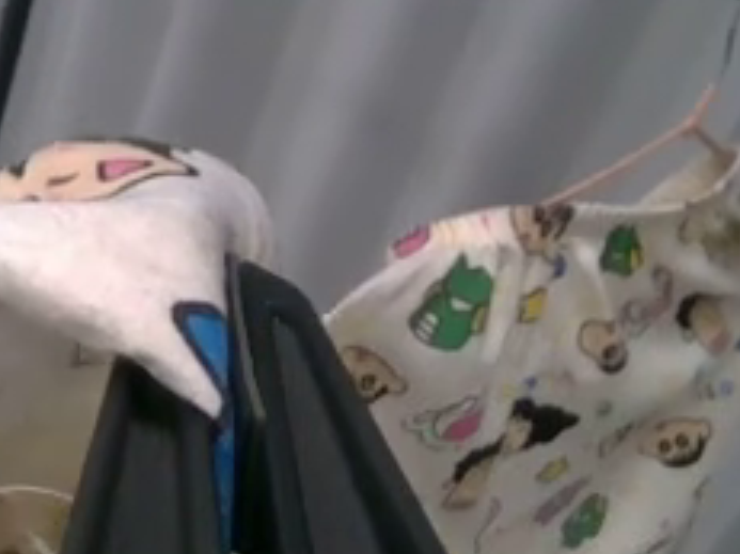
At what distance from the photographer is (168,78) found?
4.701 feet

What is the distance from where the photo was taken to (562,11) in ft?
3.971

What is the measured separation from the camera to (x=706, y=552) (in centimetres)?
122.3

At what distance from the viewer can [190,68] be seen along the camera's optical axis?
1.419 meters

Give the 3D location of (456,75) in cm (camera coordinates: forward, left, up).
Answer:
(127.7, -9.1, 23.6)

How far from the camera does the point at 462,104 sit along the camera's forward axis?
1.280m

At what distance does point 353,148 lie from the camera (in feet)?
4.424

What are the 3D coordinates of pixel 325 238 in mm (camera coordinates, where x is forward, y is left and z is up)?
(1390, 66, 51)

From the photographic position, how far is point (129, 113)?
1487 mm

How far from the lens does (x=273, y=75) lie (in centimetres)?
137.2

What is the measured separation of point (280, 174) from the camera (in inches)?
54.98
